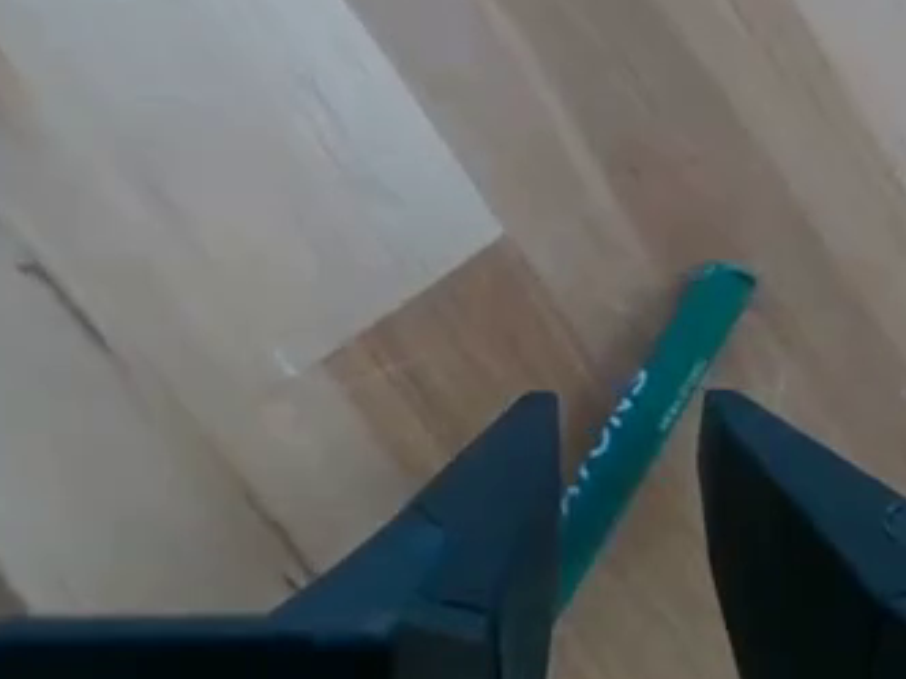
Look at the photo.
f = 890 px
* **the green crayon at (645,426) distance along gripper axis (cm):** 1.5
